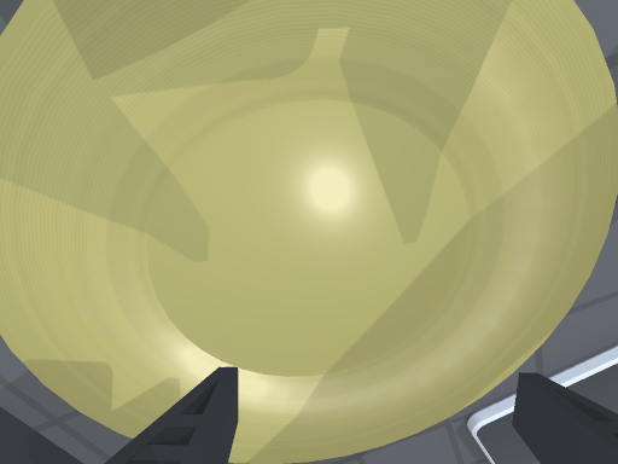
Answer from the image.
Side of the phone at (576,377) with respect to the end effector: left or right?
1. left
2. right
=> 2. right
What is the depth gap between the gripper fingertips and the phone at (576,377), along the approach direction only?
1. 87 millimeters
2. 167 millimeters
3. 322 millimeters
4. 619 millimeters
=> 1. 87 millimeters
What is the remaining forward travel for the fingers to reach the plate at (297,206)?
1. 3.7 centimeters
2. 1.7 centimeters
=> 1. 3.7 centimeters
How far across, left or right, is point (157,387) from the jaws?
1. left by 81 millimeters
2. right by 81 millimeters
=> 1. left by 81 millimeters
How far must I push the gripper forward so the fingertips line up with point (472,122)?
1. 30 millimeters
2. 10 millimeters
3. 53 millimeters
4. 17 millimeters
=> 1. 30 millimeters
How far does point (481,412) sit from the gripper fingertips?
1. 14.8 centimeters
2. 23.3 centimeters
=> 1. 14.8 centimeters
